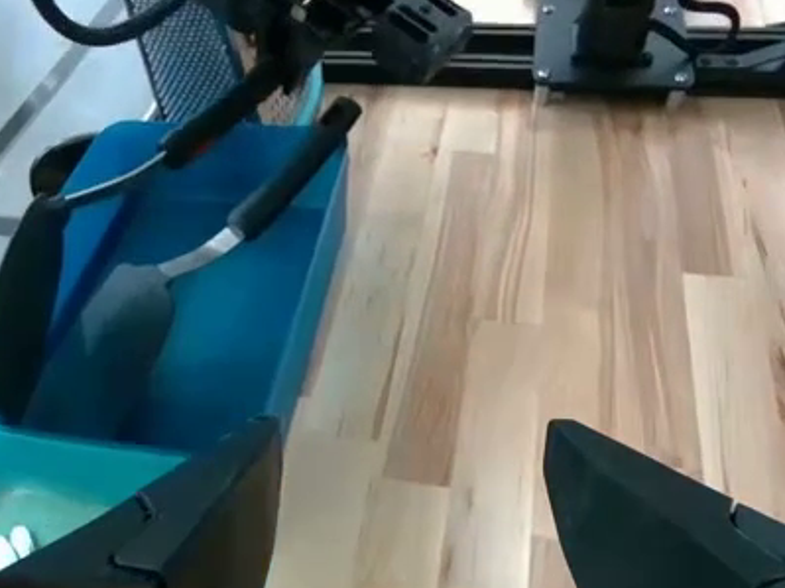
**Question:** left or right of the gripper, the blue tray at 231,368?
**Answer:** left

**Question:** Suppose you drive the end effector forward by 20 inches. Would you still come up short of the blue tray at 231,368?
**Answer:** no

